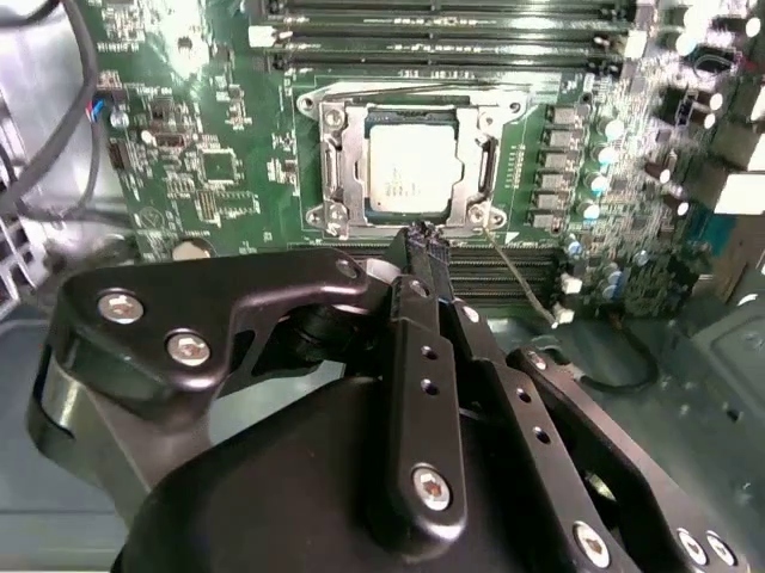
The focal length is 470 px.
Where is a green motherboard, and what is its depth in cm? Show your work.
Location: (275, 124)
Edges: (110, 158), (691, 158)
Apparent size = 691 − 110 = 581 px
Real size ≈ 27.8 cm
Distance from the camera = focal length × real size ÷ apparent size = 470 × 27.8 ÷ 581 = 22.5 cm
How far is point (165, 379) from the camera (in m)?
0.065
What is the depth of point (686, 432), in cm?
21.0
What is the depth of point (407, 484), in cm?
6.2
